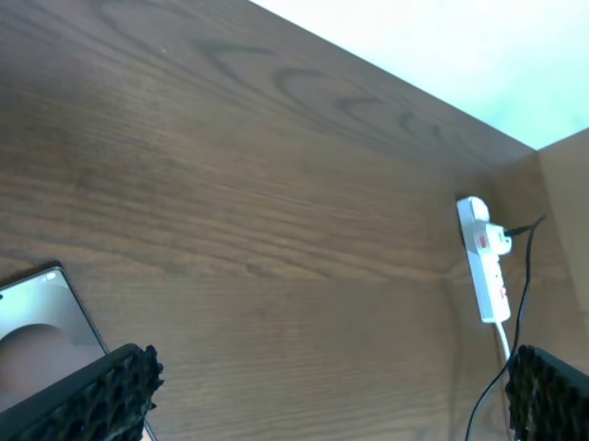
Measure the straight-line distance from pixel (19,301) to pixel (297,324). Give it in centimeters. 23.4cm
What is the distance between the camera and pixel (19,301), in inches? 11.4in
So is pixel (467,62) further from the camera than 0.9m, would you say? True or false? false
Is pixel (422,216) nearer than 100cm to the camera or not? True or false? true
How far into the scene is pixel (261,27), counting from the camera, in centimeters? 52.4cm
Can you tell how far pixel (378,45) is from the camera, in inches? 24.4in
